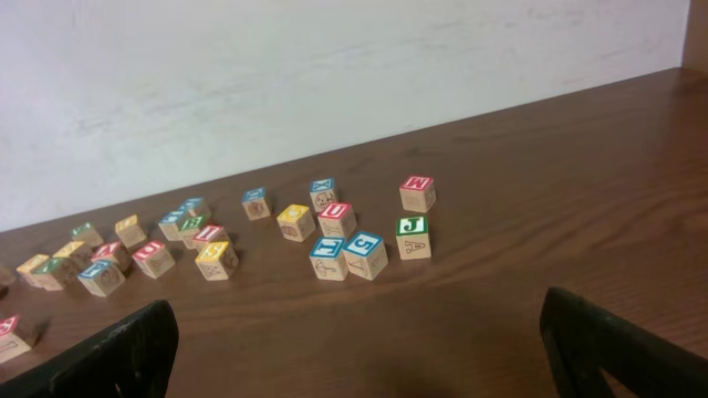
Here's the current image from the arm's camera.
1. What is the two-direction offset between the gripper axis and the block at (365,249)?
Right: 0.5 in / down: 4.4 in.
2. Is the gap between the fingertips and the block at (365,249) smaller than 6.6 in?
No.
